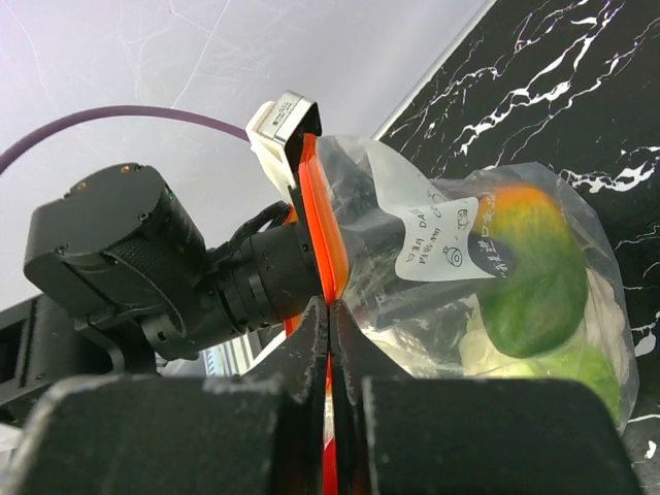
Distance from camera to pixel 96,149: does it exceed 900 millimeters? True or false?
false
Distance from camera to pixel 38,242: does it exceed 100 millimeters? True or false?
true
Distance from camera to pixel 70,172: does it exceed 900 millimeters? True or false?
false
Distance from camera to pixel 622,88: does it exceed 600 millimeters? True or false?
false
